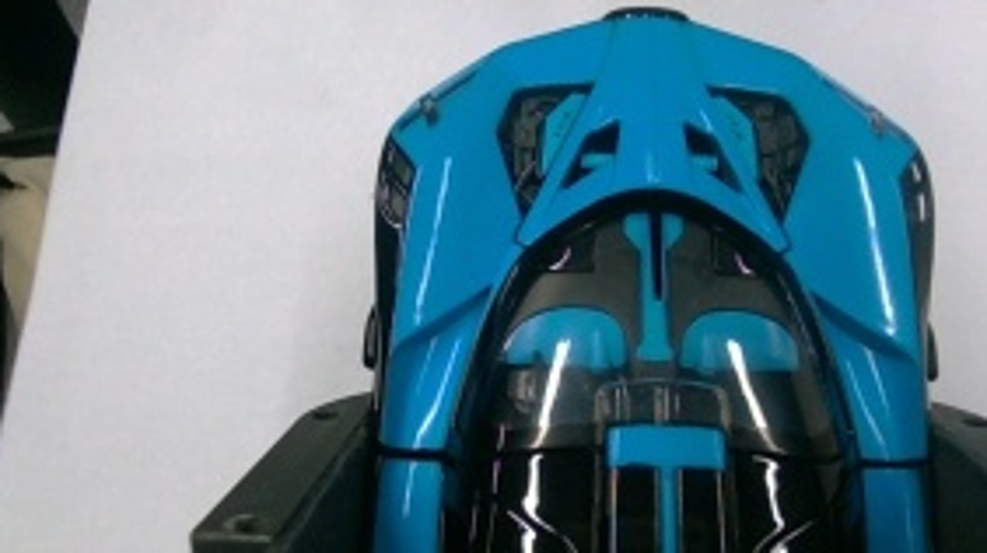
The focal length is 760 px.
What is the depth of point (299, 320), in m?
0.144
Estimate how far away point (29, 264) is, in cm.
25.6
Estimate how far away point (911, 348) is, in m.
0.081
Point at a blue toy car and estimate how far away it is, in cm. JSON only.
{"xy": [649, 327], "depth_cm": 8.1}
